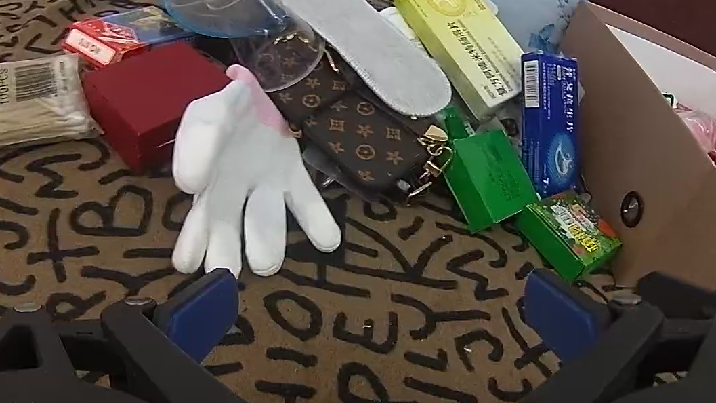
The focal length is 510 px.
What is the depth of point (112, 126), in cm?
26.6
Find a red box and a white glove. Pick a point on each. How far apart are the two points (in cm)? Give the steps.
Red box: at (154, 103), depth ≈ 27.1 cm
White glove: at (245, 181), depth ≈ 27.5 cm
Gap across the image ≈ 7.2 cm
Depth gap = 27.5 − 27.1 = 0.4 cm
Straight-line distance = √(gap across the image² + depth gap²) = √(7.2² + 0.4²) = 7.2 cm
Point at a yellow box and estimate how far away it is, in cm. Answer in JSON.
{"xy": [458, 45], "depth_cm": 36.9}
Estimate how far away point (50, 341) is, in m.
0.074
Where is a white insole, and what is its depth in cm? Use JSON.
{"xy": [347, 32], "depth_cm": 35.3}
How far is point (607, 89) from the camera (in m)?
0.393
